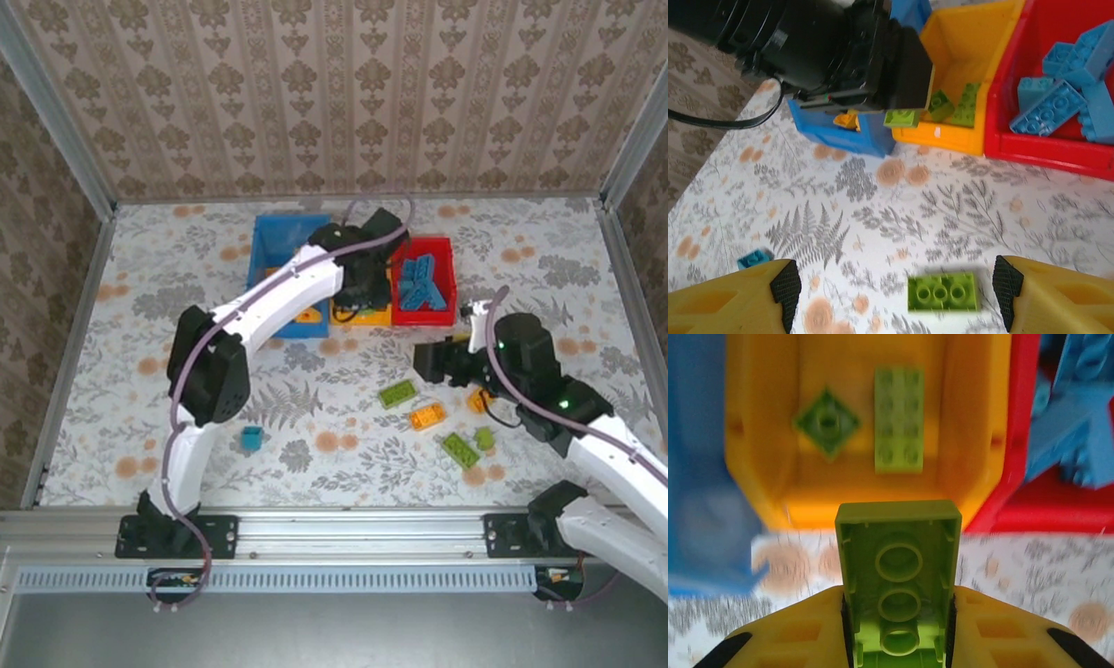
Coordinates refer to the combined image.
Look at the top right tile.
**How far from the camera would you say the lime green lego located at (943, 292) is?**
0.247 metres

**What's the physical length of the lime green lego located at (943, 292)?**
0.065 metres

